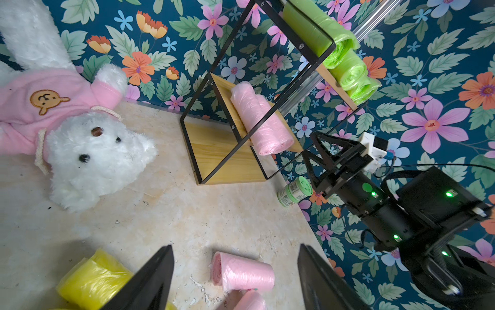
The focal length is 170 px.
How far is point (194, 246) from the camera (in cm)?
34.7
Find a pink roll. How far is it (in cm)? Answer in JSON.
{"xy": [238, 272], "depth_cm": 32.4}
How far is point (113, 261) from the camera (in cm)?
22.5
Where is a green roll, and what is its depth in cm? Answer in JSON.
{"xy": [351, 70], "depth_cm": 29.3}
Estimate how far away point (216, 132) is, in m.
0.597
